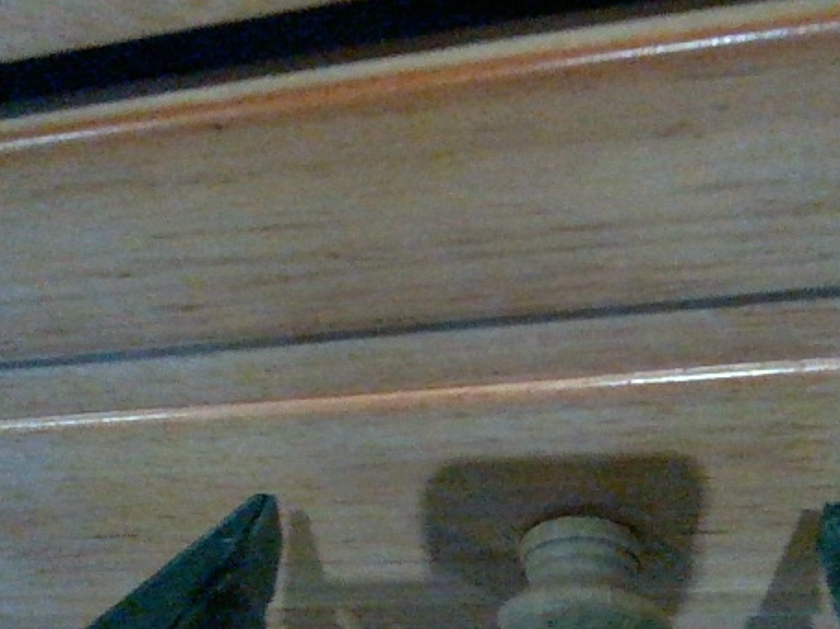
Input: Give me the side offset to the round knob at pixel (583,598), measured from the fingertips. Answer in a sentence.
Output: The left-right offset of the round knob at pixel (583,598) with respect to the end effector is 0.2 inches right.
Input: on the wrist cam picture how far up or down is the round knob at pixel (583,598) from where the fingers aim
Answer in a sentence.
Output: Relative to where the jaws point in the wrist view, the round knob at pixel (583,598) is 0.2 inches down.
